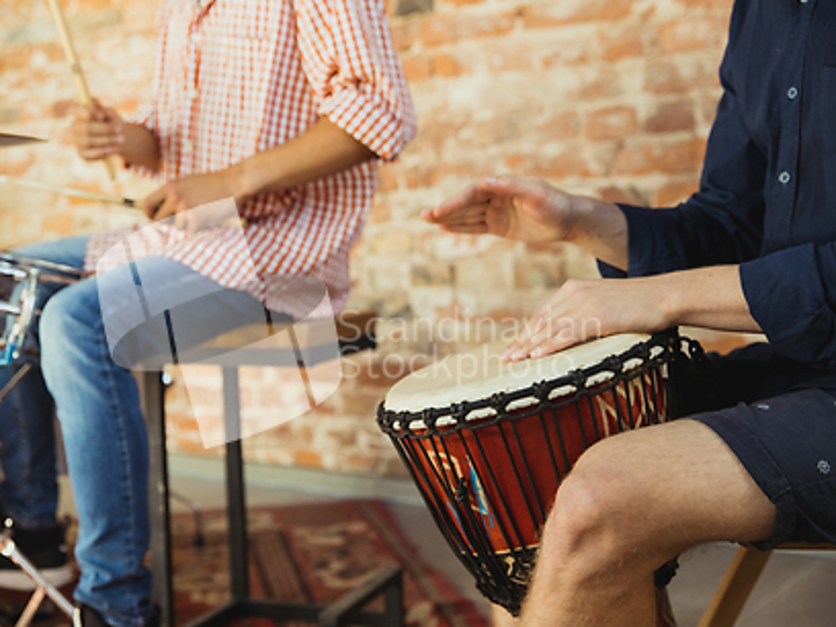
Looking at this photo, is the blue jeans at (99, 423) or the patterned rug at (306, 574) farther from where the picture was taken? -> The patterned rug
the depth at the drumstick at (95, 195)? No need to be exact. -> 7 ft
